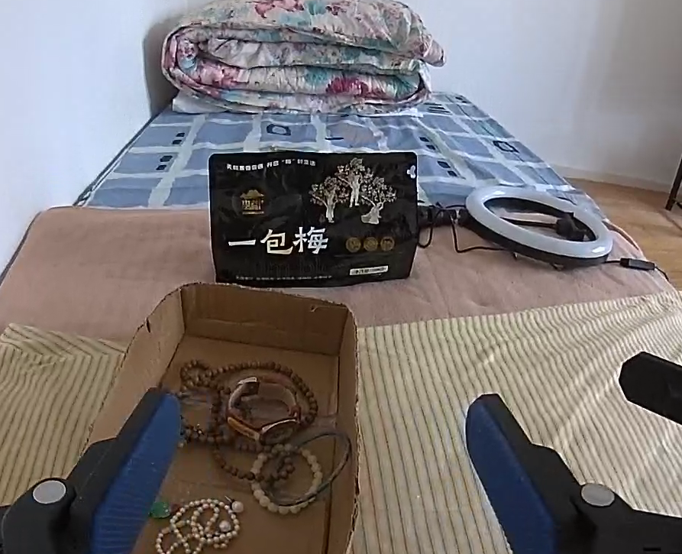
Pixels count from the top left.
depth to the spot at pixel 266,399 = 15.4 inches.
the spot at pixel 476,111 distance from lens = 56.8 inches.
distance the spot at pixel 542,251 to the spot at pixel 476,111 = 38.9 inches.
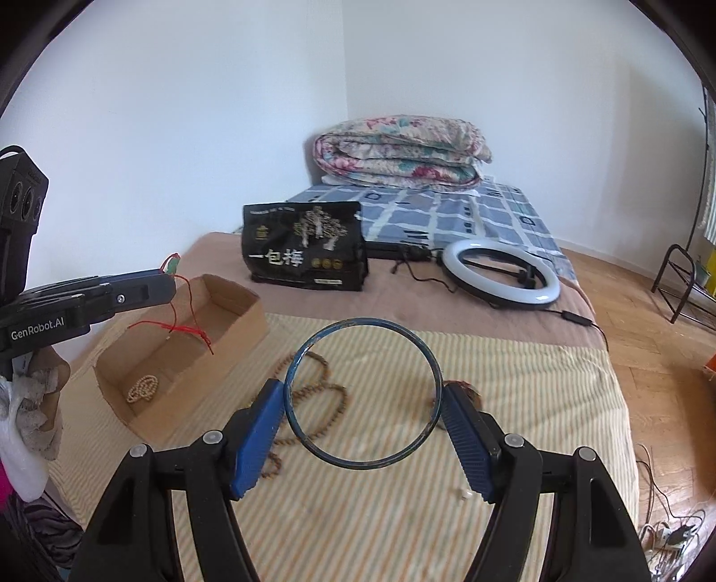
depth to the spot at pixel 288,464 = 9.7 inches.
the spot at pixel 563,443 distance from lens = 9.0 inches.
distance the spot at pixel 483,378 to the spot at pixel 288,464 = 9.8 inches.
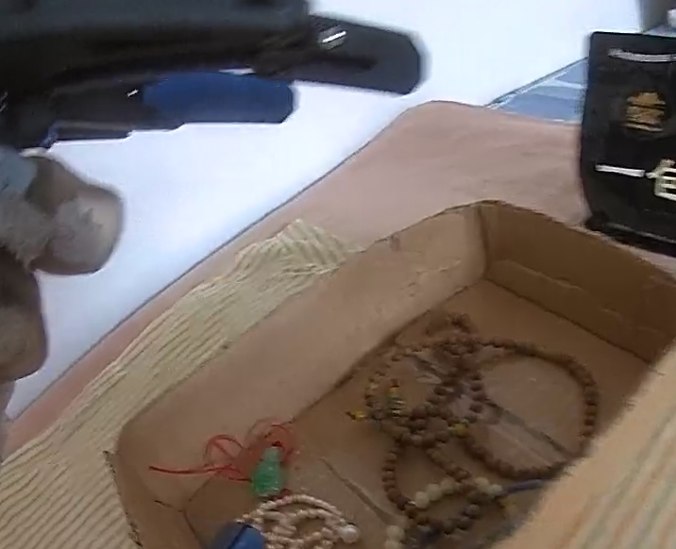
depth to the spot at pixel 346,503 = 10.4 inches.
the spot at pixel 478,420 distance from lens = 11.1 inches.
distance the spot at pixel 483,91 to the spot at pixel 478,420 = 23.0 inches.
